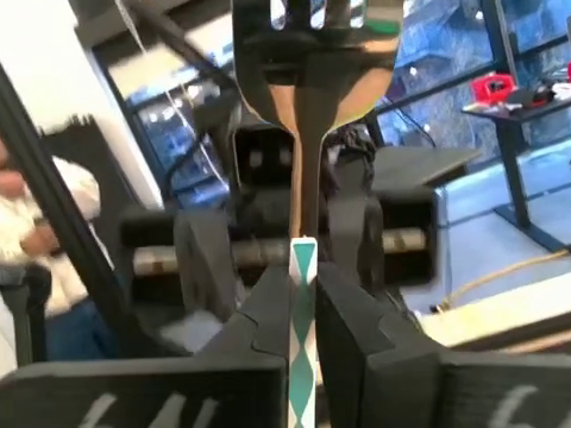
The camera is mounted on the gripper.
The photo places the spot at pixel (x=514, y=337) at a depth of sixty-one centimetres.
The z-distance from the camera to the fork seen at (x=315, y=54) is eleven centimetres.
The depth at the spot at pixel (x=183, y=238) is nineteen centimetres.
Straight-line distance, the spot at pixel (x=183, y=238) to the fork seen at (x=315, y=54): twelve centimetres.
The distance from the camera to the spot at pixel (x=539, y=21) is three hundred twenty-eight centimetres.
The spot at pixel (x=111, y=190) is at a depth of three hundred twelve centimetres.
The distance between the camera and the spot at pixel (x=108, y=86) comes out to three hundred thirty-five centimetres.
